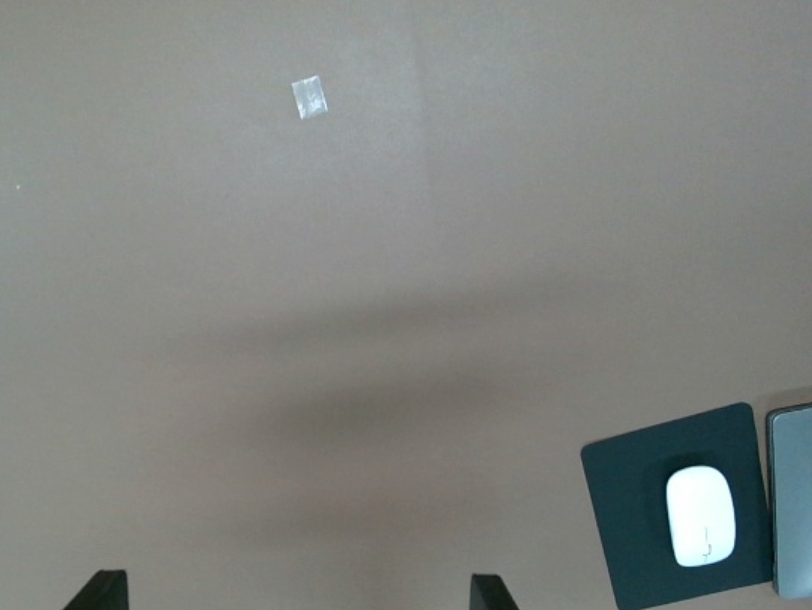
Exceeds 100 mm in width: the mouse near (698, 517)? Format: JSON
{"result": false}
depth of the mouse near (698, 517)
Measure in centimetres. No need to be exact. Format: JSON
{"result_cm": 57}
